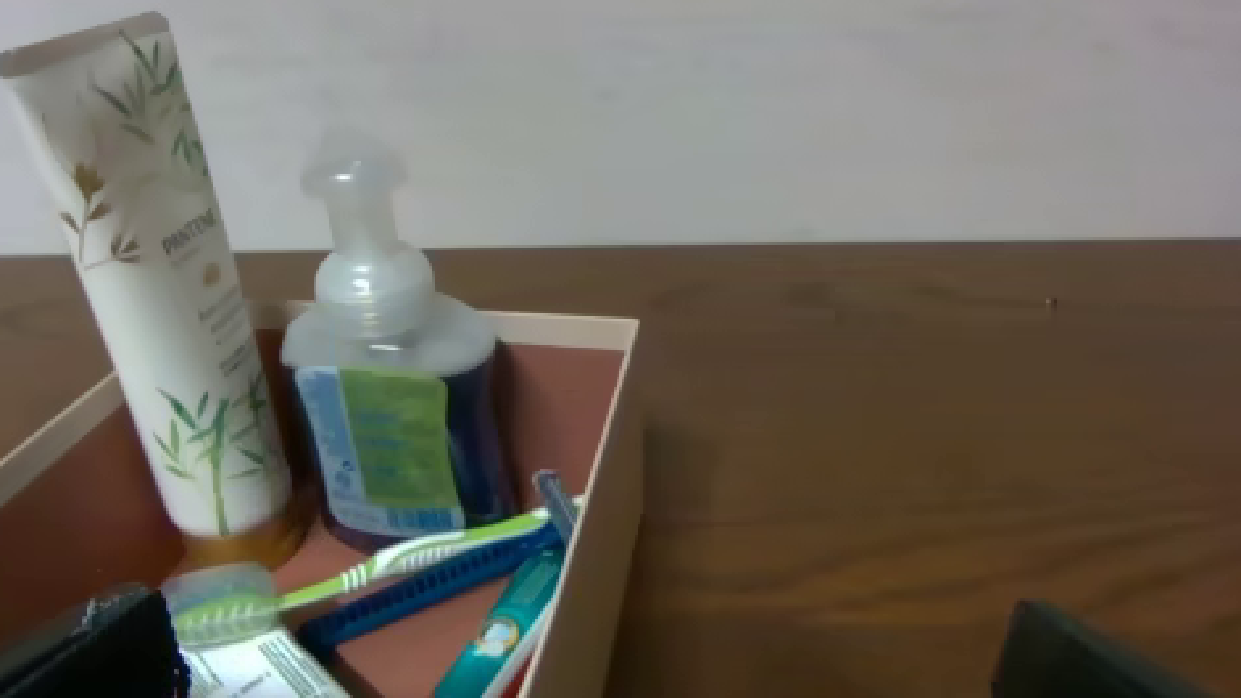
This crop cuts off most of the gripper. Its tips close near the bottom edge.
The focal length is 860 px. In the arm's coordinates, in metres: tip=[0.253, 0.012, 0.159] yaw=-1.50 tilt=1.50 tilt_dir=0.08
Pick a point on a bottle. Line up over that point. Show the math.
Bottle: pixel (391, 343)
Spot straight below the gripper: below the picture
Gap right in the picture: about -0.070 m
Gap up in the picture: about 0.193 m
Picture right, in the arm's axes = (cos(yaw), sin(yaw)) = (cos(-1.50), sin(-1.50)) = (0.071, -0.997)
Picture up, in the arm's axes = (-sin(yaw), cos(yaw)) = (0.997, 0.071)
Move = gap right * picture right + gap up * picture up = -0.070 * (0.071, -0.997) + 0.193 * (0.997, 0.071) = (0.187, 0.083) m
Goal = tip + move = (0.253, 0.012) + (0.187, 0.083) = (0.440, 0.095) m
Length of the move = sqrt(0.187^2 + 0.083^2) = 0.205 m
Already lined up (within 0.02 m)? 0.205 >= 0.02, so no
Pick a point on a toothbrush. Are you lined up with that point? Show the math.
Toothbrush: pixel (233, 615)
Spot straight below the gripper: below the picture
Gap right in the picture: about -0.124 m
Gap up in the picture: about 0.134 m
Picture right, in the arm's axes = (cos(yaw), sin(yaw)) = (cos(-1.50), sin(-1.50)) = (0.071, -0.997)
Picture up, in the arm's axes = (-sin(yaw), cos(yaw)) = (0.997, 0.071)
Move = gap right * picture right + gap up * picture up = -0.124 * (0.071, -0.997) + 0.134 * (0.997, 0.071) = (0.125, 0.133) m
Goal = tip + move = (0.253, 0.012) + (0.125, 0.133) = (0.378, 0.145) m
Length of the move = sqrt(0.125^2 + 0.133^2) = 0.183 m
Lined up (within 0.02 m)? 0.183 >= 0.02, so no
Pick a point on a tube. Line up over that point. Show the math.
Tube: pixel (93, 80)
Spot straight below the gripper: below the picture
Gap right in the picture: about -0.144 m
Gap up in the picture: about 0.199 m
Picture right, in the arm's axes = (cos(yaw), sin(yaw)) = (cos(-1.50), sin(-1.50)) = (0.071, -0.997)
Picture up, in the arm's axes = (-sin(yaw), cos(yaw)) = (0.997, 0.071)
Move = gap right * picture right + gap up * picture up = -0.144 * (0.071, -0.997) + 0.199 * (0.997, 0.071) = (0.188, 0.158) m
Goal = tip + move = (0.253, 0.012) + (0.188, 0.158) = (0.441, 0.170) m
Length of the move = sqrt(0.188^2 + 0.158^2) = 0.246 m
Already lined up (within 0.02 m)? 0.246 >= 0.02, so no
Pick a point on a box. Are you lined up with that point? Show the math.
Box: pixel (51, 530)
Spot straight below the gripper: below the picture
Gap right in the picture: about -0.189 m
Gap up in the picture: about 0.156 m
Picture right, in the arm's axes = (cos(yaw), sin(yaw)) = (cos(-1.50), sin(-1.50)) = (0.071, -0.997)
Picture up, in the arm's axes = (-sin(yaw), cos(yaw)) = (0.997, 0.071)
Move = gap right * picture right + gap up * picture up = -0.189 * (0.071, -0.997) + 0.156 * (0.997, 0.071) = (0.142, 0.200) m
Goal = tip + move = (0.253, 0.012) + (0.142, 0.200) = (0.395, 0.212) m
Length of the move = sqrt(0.142^2 + 0.200^2) = 0.245 m
Lined up (within 0.02 m)? 0.245 >= 0.02, so no
